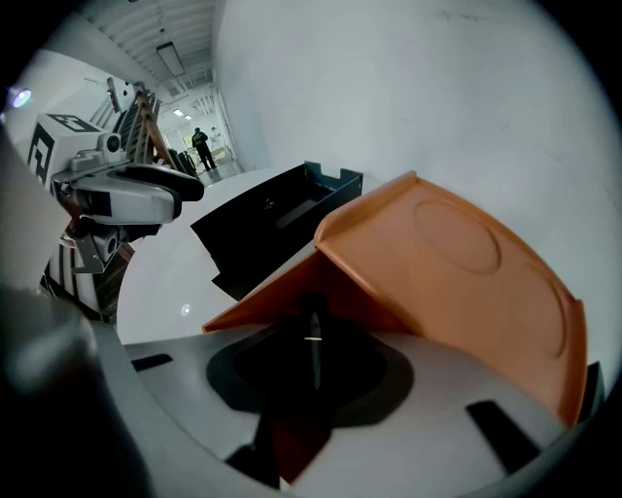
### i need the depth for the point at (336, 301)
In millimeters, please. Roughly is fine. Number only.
132

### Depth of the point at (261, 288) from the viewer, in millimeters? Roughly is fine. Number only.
87

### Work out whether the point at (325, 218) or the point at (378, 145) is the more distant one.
point at (378, 145)

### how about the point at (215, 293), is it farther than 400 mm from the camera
no

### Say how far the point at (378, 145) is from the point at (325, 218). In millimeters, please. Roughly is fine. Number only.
289

